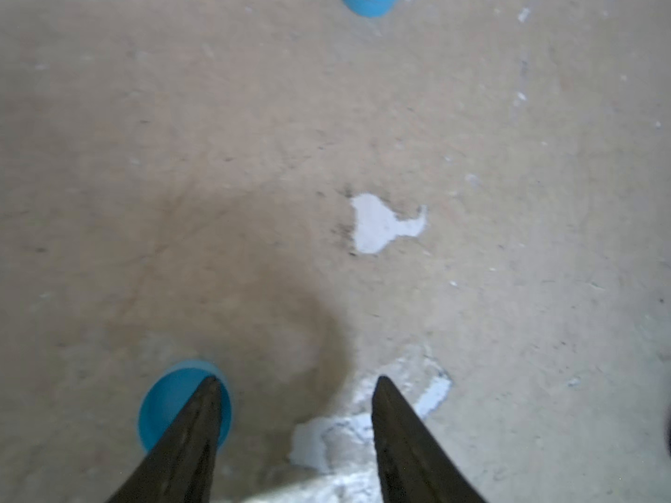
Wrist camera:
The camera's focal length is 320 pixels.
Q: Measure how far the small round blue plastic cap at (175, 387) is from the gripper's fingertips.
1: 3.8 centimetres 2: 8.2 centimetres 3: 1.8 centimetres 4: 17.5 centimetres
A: 1
